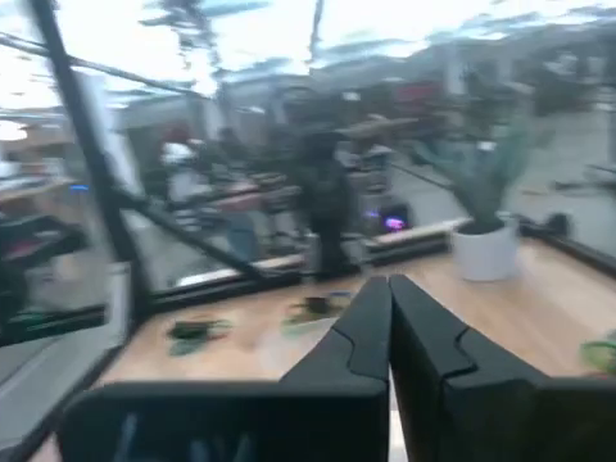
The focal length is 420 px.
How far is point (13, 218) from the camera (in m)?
0.718
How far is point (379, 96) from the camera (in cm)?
333.0
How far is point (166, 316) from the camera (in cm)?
73.8
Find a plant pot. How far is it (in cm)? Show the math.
Location: (485, 252)
Endpoints: (452, 252), (517, 246)
Span in pixels = sqrt((517 - 452)**2 + (252 - 246)**2) = 65 px
Physical span ~ 9.7 cm
Depth = focal length * physical span / span in pixels = 420 * 9.7 / 65 = 62.7 cm
